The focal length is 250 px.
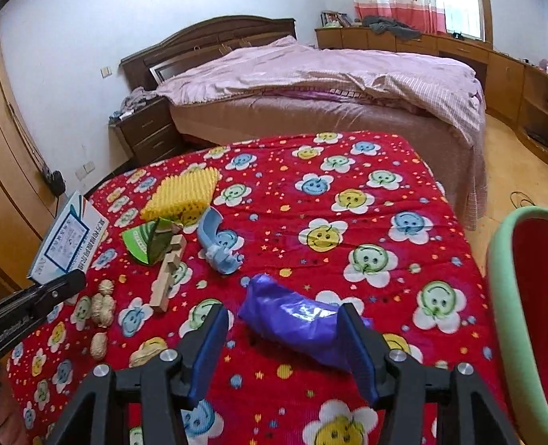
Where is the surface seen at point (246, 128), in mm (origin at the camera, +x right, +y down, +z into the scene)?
(-140, -472, 1154)

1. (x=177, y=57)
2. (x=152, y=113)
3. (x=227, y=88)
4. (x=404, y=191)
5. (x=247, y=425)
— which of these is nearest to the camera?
(x=247, y=425)

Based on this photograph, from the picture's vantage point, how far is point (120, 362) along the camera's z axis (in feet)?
0.461

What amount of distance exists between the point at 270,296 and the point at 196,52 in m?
2.403

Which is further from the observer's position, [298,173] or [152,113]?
[152,113]

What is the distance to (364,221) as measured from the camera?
0.195 m

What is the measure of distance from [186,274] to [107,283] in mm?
89

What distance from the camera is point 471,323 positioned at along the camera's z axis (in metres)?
0.108

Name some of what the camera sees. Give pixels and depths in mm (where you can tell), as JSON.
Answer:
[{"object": "curtained window", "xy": [459, 1]}, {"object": "nightstand", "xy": [149, 129], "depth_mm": 1549}, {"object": "bed", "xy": [320, 74], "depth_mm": 837}, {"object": "dark headboard", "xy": [209, 37]}]

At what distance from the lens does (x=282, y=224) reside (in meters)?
0.214

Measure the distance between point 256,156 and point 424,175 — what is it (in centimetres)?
21.2

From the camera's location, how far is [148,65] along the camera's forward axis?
1.553 metres

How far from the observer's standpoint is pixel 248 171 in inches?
11.60

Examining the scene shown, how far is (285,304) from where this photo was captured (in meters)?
0.133

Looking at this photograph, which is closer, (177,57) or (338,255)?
(338,255)

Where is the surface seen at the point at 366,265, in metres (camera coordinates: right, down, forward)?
(0.066, 0.030, 0.164)

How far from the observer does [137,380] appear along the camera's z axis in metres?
0.062

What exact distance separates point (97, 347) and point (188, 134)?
1.732 metres
